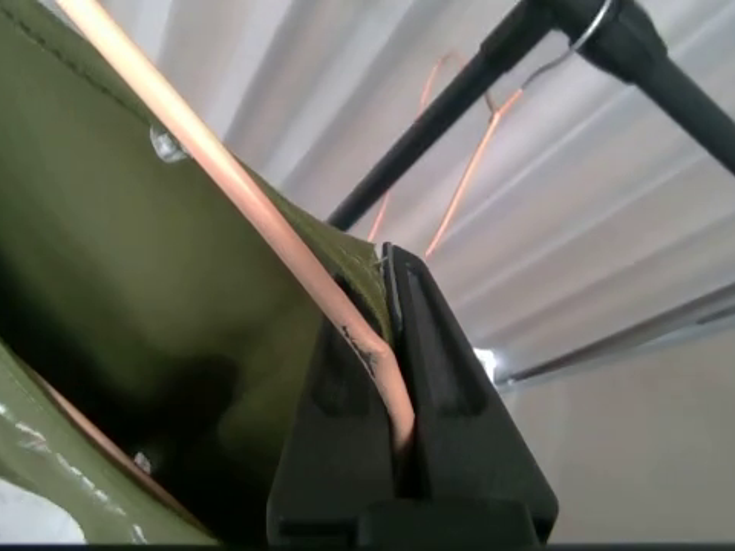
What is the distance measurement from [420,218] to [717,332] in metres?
0.706

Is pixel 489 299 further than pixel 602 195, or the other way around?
pixel 489 299

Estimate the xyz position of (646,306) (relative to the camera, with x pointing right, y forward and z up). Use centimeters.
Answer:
(74.3, 137.2, -8.4)

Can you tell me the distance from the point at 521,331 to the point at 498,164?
65.7 cm

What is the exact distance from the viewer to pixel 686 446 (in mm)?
1058

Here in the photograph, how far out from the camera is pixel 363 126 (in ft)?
3.669

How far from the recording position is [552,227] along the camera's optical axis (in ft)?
3.984

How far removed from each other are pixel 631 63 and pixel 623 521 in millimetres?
1093

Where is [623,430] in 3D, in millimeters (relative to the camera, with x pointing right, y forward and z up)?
(585, 1173, -356)

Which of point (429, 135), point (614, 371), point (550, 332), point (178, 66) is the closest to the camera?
point (429, 135)

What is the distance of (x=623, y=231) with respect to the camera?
3.910ft

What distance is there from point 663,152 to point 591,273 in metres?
0.380

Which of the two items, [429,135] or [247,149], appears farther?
[247,149]

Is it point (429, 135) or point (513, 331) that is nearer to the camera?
point (429, 135)

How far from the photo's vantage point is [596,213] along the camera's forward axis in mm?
1162

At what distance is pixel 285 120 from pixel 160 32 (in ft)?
1.013

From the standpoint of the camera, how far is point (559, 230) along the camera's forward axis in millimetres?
1217

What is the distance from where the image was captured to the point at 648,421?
3.742ft

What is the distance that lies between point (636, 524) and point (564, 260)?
0.604m

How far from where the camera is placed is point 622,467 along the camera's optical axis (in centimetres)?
113.7

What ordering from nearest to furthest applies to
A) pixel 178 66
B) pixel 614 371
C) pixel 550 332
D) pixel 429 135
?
pixel 429 135, pixel 178 66, pixel 614 371, pixel 550 332

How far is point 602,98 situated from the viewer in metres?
0.967

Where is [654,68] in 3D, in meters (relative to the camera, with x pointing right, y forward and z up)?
(0.165, 0.296, 0.120)
